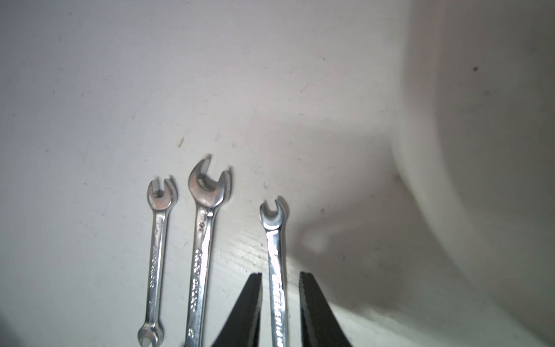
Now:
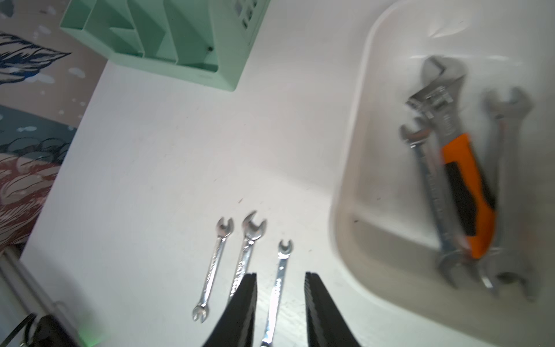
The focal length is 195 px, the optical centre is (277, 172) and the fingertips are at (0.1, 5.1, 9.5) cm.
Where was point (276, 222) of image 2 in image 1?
[249, 168]
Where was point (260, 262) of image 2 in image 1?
[234, 244]
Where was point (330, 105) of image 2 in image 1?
out of view
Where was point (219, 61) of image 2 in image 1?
out of view
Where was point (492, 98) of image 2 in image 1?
out of view
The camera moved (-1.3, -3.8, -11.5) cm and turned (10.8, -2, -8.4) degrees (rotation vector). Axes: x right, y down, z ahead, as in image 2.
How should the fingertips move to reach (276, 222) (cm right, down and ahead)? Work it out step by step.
Match in image 1: (249, 168)
Lens distortion: small
Without the rotation = (249, 168) rotated by (-10.8, 2, 8.4) degrees = (254, 201)
Shift in x = 254 − 276 = -22 px
Pixels from centre = 254 − 277 = -23 px
Depth = (focal length × move right − pixels from centre × move ahead) / shift = (195 × (-1.3) − (-23) × (-11.5)) / (-22) = (-253.5 − 264.5) / (-22) = -518 / (-22) = 23.5 cm
Right of the camera ≈ -0.1 cm
Down from the camera ≈ 5.6 cm
From the fingertips = (right, down, depth) − fingertips = (-0.1, 5.6, 23.5) − (0.1, 5.1, 9.5) = (-0.2, 0.5, 14.0) cm
If I closed now, would that point be between the fingertips? no
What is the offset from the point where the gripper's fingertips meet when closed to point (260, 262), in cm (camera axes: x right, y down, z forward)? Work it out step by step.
Match in image 1: (234, 244)
Lens distortion: small
Without the rotation = (234, 244) rotated by (-10.8, 2, 8.4) degrees = (224, 281)
Shift in x = 224 − 260 = -36 px
Pixels from centre = 224 − 277 = -53 px
Depth = (focal length × move right − pixels from centre × move ahead) / shift = (195 × (-1.3) − (-53) × (-11.5)) / (-36) = (-253.5 − 609.5) / (-36) = -863 / (-36) = 24.0 cm
Right of the camera ≈ -2.0 cm
Down from the camera ≈ 10.4 cm
From the fingertips = (right, down, depth) − fingertips = (-2.0, 10.4, 24.0) − (0.1, 5.1, 9.5) = (-2.1, 5.3, 14.5) cm
If I closed now, would that point be between the fingertips? no
